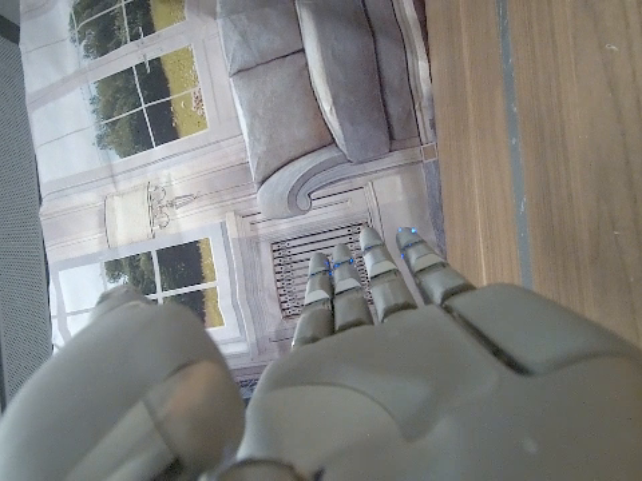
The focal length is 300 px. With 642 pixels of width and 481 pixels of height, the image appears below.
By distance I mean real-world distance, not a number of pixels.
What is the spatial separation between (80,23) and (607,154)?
878 mm

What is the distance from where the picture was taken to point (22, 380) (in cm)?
111.9

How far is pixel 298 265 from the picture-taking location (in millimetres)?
549

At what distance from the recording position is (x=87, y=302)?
607mm

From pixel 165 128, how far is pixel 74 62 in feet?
0.833

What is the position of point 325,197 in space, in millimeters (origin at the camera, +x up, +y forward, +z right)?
(73, 553, 7)

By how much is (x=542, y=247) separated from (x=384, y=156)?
342 millimetres

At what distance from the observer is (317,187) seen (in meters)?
0.554

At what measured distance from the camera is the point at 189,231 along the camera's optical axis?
58.3 cm

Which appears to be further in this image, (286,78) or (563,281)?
(286,78)

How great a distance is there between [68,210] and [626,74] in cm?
84.3

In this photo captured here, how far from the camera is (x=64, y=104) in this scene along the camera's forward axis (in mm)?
615

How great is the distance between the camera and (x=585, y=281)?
186 mm

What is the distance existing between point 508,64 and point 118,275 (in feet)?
2.305

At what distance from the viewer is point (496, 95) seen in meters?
0.286

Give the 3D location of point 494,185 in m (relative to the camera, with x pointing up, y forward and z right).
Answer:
(0.050, 0.307, 0.170)

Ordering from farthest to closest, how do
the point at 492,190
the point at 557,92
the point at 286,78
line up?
the point at 286,78
the point at 492,190
the point at 557,92

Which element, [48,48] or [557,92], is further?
[48,48]

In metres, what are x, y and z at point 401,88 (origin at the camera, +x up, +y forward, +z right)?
(0.244, 0.538, 0.140)

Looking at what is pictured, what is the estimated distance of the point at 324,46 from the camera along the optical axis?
53.9 cm

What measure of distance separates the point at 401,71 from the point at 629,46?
17.15 inches

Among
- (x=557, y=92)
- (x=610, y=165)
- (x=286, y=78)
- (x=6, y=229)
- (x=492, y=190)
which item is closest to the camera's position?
(x=610, y=165)

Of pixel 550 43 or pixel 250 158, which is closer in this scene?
pixel 550 43
